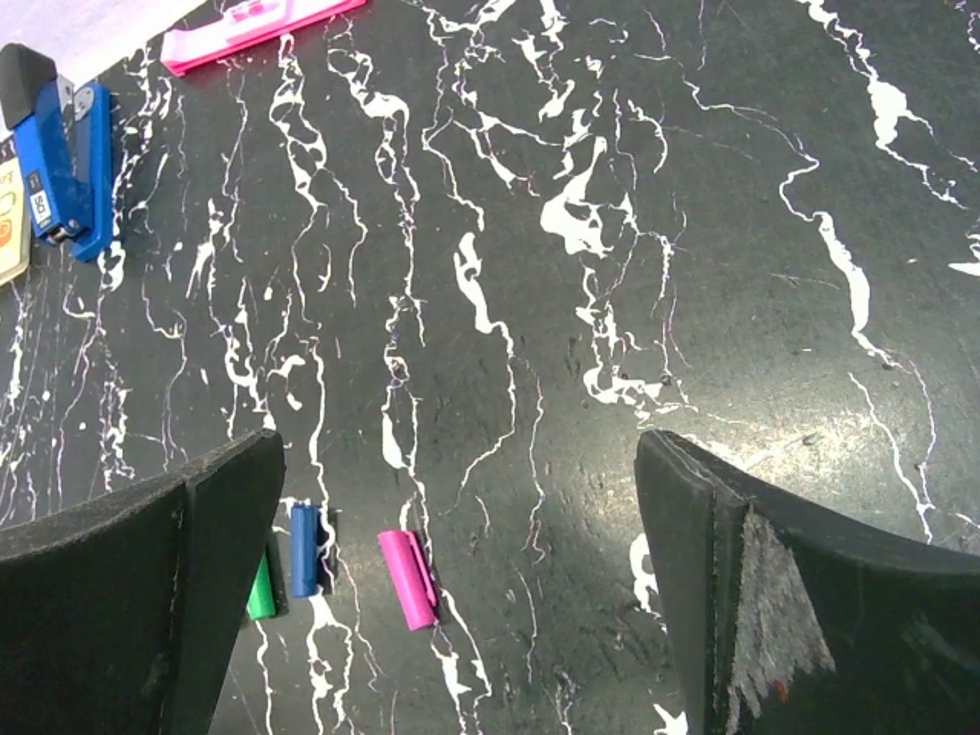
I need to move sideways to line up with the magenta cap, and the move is 2.6 centimeters left.
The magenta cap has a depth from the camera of 24.7 centimeters.
